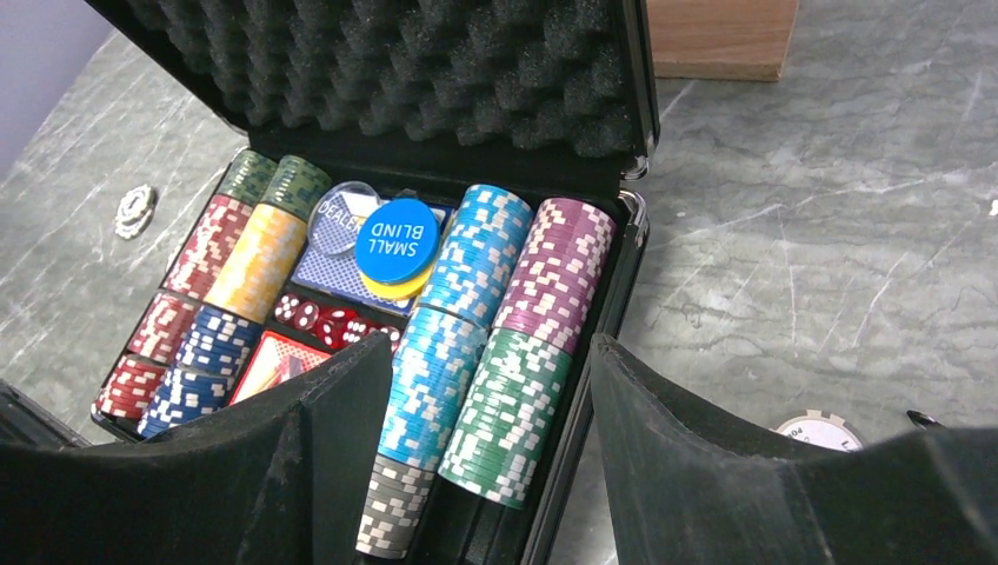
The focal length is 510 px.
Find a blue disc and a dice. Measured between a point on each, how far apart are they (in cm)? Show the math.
Blue disc: at (398, 243), depth ≈ 27.4 cm
Dice: at (325, 317), depth ≈ 28.9 cm
Difference in the image plane ≈ 6.1 cm
Depth difference = 28.9 − 27.4 = 1.5 cm
Distance = √(difference in the image plane² + depth difference²) = √(6.1² + 1.5²) = 6.3 cm
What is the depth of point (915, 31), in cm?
26.3
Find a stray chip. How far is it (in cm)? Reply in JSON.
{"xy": [824, 430], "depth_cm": 20.6}
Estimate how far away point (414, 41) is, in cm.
22.5
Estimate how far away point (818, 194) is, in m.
0.25
